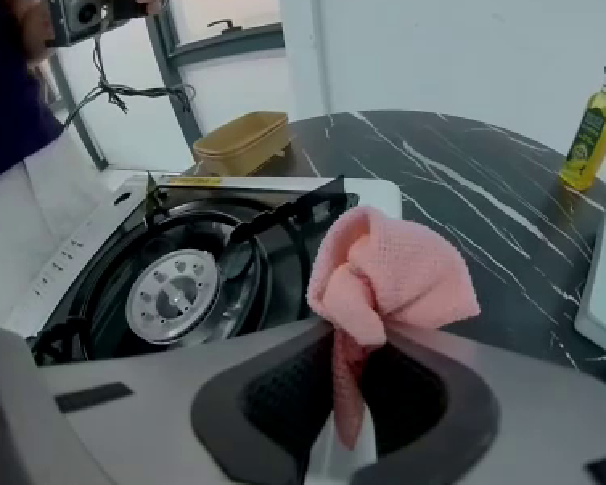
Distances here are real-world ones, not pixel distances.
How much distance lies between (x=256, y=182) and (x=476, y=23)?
749 mm

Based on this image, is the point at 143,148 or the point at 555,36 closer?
the point at 555,36

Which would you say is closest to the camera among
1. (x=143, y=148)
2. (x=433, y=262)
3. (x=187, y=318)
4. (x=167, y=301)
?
(x=433, y=262)

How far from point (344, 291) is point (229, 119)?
1.428 meters

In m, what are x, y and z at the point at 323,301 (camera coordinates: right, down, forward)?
(0.008, 0.025, 0.102)

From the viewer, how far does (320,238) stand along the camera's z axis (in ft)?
0.526

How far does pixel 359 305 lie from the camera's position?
92mm

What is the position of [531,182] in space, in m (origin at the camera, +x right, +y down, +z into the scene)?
(0.330, -0.078, 0.248)

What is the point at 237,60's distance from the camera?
0.970 metres

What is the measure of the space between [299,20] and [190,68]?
0.855 meters

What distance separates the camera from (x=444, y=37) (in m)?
0.453

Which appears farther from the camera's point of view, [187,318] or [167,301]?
[167,301]

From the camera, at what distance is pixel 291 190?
0.652 feet

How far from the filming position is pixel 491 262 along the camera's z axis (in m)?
0.198

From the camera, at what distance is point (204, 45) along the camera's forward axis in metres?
0.950

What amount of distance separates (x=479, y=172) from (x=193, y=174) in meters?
0.490

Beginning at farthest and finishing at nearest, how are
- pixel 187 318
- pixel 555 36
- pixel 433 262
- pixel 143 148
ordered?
pixel 143 148 → pixel 555 36 → pixel 187 318 → pixel 433 262

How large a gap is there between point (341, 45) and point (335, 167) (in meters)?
0.546

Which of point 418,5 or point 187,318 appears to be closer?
point 187,318

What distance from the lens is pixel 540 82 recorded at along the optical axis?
394 mm

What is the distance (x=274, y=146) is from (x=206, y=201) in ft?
0.814

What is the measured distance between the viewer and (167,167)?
71.03 inches

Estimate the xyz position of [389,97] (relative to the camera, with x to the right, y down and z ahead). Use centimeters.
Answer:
(26.8, -47.1, 65.8)
